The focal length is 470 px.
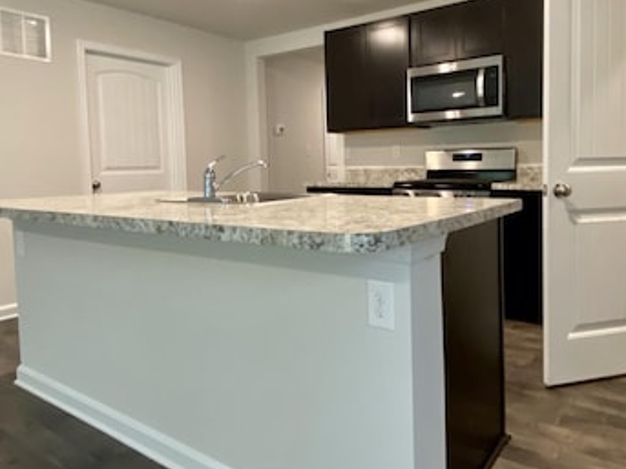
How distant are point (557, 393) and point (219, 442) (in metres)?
1.45

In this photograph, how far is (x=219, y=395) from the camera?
1609 millimetres

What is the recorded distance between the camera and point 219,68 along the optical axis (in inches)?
184

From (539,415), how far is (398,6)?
3.19 meters

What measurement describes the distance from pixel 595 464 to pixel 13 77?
159 inches

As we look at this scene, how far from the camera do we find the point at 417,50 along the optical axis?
343 cm

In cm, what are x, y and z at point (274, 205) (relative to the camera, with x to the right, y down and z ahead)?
(-11, -11, 158)

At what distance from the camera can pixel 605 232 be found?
2.00 meters

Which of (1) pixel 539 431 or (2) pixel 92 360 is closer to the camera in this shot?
(1) pixel 539 431

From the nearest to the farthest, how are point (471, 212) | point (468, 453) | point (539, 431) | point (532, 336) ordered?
point (471, 212) → point (468, 453) → point (539, 431) → point (532, 336)

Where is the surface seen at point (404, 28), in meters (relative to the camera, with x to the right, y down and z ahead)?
(0.73, -1.63, 3.48)

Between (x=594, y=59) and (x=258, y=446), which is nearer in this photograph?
(x=258, y=446)

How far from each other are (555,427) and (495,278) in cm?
69

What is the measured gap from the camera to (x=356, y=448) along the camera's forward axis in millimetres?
1257

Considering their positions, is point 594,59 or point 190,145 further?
point 190,145

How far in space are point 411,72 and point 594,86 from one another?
5.67 feet

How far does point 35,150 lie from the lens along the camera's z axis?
3.64 meters

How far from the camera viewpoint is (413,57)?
3454 mm

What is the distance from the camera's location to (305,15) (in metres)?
3.98

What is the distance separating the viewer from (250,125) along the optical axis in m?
5.01

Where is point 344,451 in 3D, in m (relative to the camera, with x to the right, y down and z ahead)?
(0.10, 0.55, 1.29)

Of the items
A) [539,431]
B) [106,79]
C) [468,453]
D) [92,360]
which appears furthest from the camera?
[106,79]

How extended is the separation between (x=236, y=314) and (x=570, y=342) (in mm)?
1543
